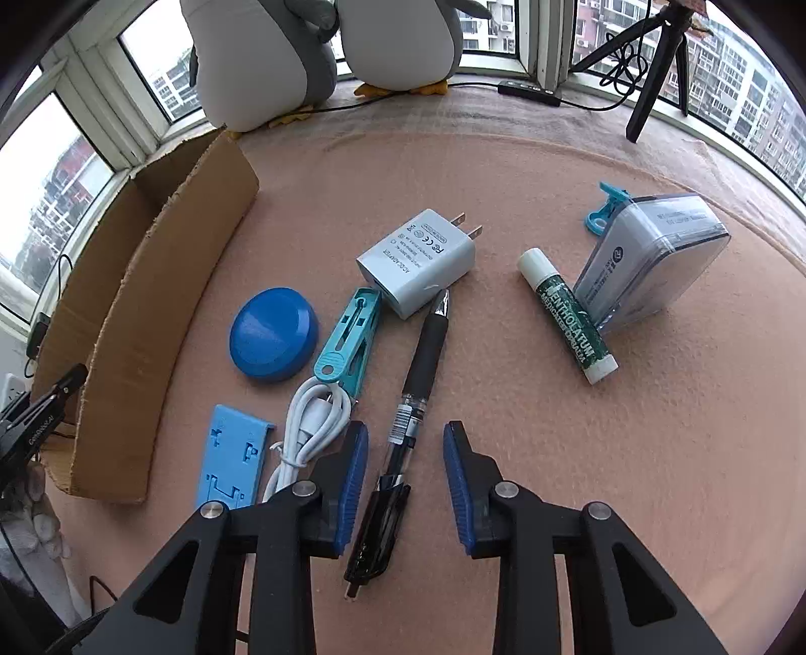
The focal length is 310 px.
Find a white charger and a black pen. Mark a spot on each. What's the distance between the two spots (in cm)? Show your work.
White charger: at (419, 263), depth ≈ 13.5 cm
Black pen: at (403, 423), depth ≈ 12.3 cm
Gap across the image ≈ 6.9 cm
Depth gap = 13.5 − 12.3 = 1.2 cm
Distance = √(gap across the image² + depth gap²) = √(6.9² + 1.2²) = 7.0 cm
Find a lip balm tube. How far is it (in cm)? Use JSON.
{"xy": [567, 314], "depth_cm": 12.5}
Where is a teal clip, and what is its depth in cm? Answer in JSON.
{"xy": [349, 337], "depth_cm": 13.0}
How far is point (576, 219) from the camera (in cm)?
16.2
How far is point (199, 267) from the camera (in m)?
0.167
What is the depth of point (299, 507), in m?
0.070
